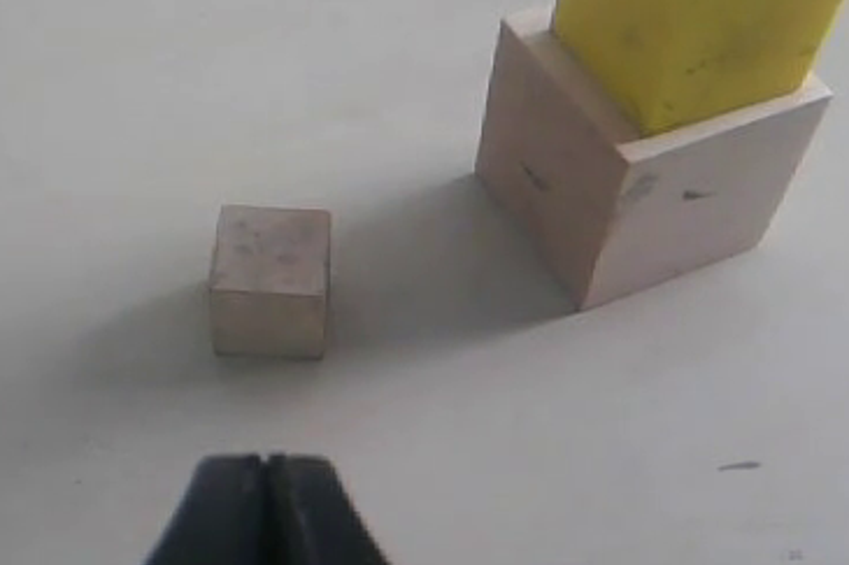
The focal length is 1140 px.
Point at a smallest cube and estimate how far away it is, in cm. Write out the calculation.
Location: (270, 280)
Endpoints: (268, 356), (271, 207)
Size in pixels = √((271 - 268)² + (356 - 207)²) = 149 px
True size ≈ 5.3 cm
Distance from the camera = focal length · true size / size in pixels = 1140 · 5.3 / 149 = 40.6 cm
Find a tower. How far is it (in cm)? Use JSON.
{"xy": [652, 184], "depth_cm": 37.7}
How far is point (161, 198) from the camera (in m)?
0.466
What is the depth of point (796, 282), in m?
0.430
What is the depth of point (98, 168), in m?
0.477
